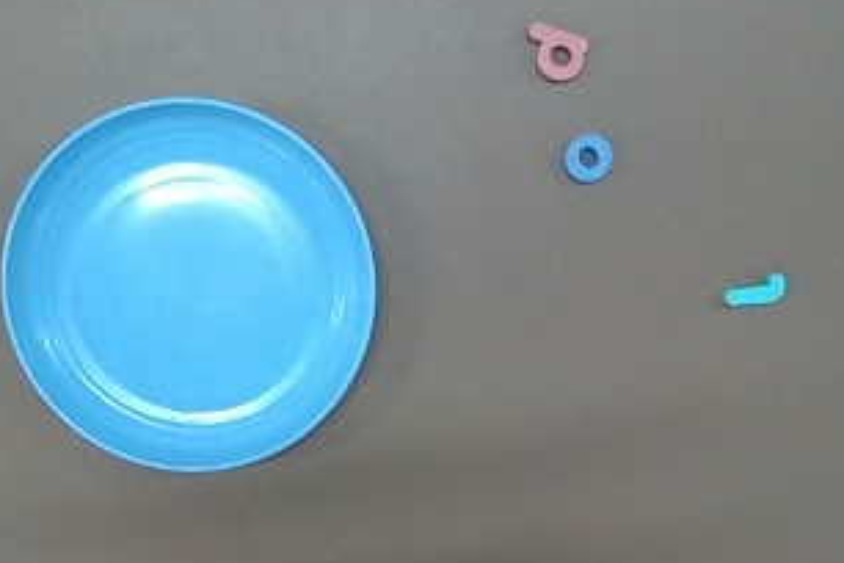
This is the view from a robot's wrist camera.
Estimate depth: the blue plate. About 58.2cm.
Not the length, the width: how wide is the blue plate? About 20.0cm.
